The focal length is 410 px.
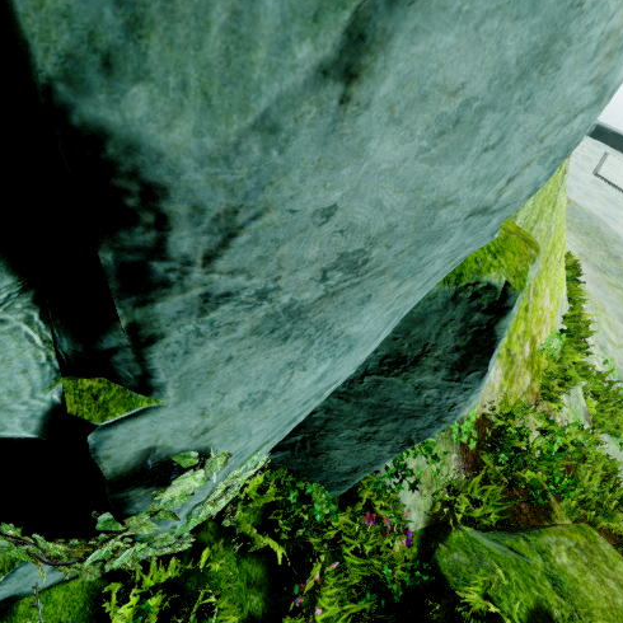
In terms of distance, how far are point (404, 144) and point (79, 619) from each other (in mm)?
3630

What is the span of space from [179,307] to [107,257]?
245 millimetres

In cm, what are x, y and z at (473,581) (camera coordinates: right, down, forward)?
(141, 234, 358)

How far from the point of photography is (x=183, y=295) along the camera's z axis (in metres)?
1.17

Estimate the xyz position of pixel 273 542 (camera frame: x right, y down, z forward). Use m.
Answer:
(-0.31, 1.94, 3.52)

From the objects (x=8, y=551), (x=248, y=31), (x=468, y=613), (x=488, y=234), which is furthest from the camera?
(x=468, y=613)

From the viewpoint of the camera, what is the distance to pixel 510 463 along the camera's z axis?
519cm

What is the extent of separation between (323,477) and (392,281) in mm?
2859

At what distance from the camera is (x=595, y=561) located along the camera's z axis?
427 centimetres

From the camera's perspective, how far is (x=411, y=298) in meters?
1.99

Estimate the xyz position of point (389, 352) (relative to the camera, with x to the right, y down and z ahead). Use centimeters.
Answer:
(53, 27, 274)

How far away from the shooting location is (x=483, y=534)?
4.52 meters

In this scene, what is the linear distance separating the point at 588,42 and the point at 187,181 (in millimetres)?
1092

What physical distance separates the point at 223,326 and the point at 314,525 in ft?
9.75

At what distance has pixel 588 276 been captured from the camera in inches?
426

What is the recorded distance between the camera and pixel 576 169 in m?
19.1

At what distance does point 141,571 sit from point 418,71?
368 centimetres

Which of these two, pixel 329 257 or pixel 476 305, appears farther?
pixel 476 305

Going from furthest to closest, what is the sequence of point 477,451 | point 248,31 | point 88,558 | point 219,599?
point 477,451
point 219,599
point 88,558
point 248,31

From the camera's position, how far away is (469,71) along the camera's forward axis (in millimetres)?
914

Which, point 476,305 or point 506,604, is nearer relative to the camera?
point 476,305

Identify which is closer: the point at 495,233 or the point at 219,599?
the point at 495,233

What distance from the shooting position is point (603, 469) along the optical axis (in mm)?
6023
